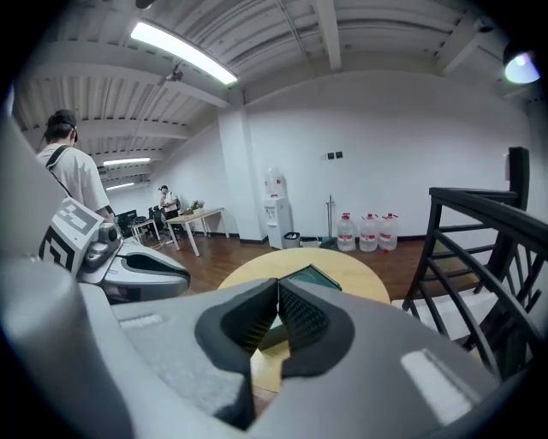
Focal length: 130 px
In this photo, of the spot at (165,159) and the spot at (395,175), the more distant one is the spot at (165,159).
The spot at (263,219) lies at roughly 2.20 meters from the camera.
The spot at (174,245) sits 2.75 meters from the camera.
